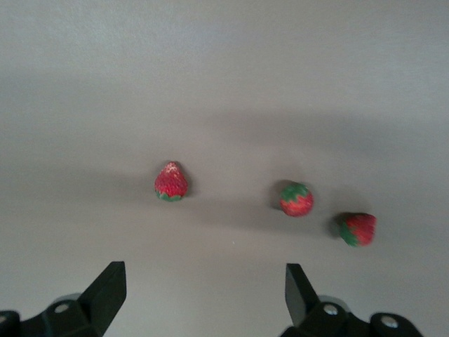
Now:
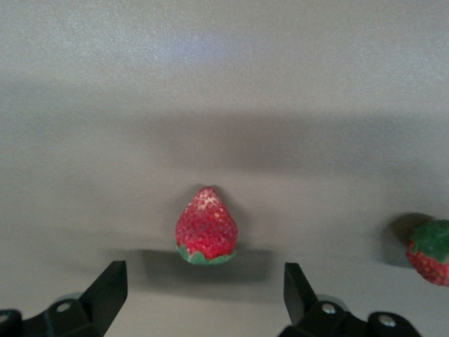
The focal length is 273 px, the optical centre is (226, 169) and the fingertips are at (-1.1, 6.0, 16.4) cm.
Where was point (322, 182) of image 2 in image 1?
[235, 161]
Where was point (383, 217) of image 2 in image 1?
[269, 182]
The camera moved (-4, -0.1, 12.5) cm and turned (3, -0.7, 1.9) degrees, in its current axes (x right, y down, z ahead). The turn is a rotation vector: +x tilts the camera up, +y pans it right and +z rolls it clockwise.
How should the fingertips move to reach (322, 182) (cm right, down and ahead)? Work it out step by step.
In image 1: (235, 161)
Lens distortion: small
Corrected for the turn = (235, 161) rotated by (-3, 0.7, -1.9) degrees = (238, 175)
Disparity in x = 238 - 322 = -84 px
Pixels from centre = 238 - 226 = 12 px
Depth = (focal length * move right - pixels from centre * move ahead) / disparity = (273 * (-4) - 12 * 12.5) / (-84) = (-1092 - 150) / (-84) = -1242 / (-84) = 14.8 cm
Right of the camera = (x - centre x) * depth / focal length = (322 - 226) * 14.8 / 273 = 5.2 cm
Down from the camera = (y - centre y) * depth / focal length = (182 - 169) * 14.8 / 273 = 0.7 cm
From the fingertips = (right, down, depth) - fingertips = (5.2, 0.7, 14.8) - (-1.1, 6.0, 16.4) = (6.3, -5.3, -1.6) cm
If I closed now, would that point be between the fingertips? no
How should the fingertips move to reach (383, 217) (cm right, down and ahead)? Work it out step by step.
In image 1: (269, 182)
Lens distortion: small
Corrected for the turn = (269, 182) rotated by (-3, 0.7, -1.9) degrees = (273, 195)
Disparity in x = 273 - 383 = -110 px
Pixels from centre = 273 - 226 = 47 px
Depth = (focal length * move right - pixels from centre * move ahead) / disparity = (273 * (-4) - 47 * 12.5) / (-110) = (-1092 - 587.5) / (-110) = -1679.5 / (-110) = 15.3 cm
Right of the camera = (x - centre x) * depth / focal length = (383 - 226) * 15.3 / 273 = 8.8 cm
Down from the camera = (y - centre y) * depth / focal length = (217 - 169) * 15.3 / 273 = 2.7 cm
From the fingertips = (right, down, depth) - fingertips = (8.8, 2.7, 15.3) - (-1.1, 6.0, 16.4) = (9.9, -3.3, -1.1) cm
If I closed now, would that point be between the fingertips? no
